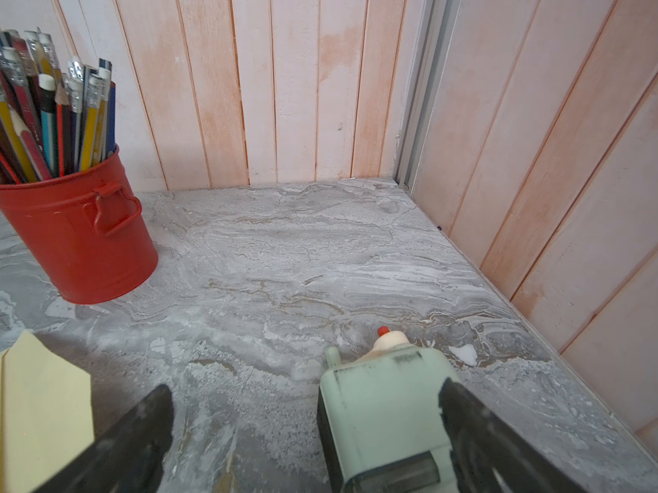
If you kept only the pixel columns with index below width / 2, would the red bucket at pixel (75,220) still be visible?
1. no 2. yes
2.
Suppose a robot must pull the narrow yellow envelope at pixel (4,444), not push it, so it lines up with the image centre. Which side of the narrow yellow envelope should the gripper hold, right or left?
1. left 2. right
2.
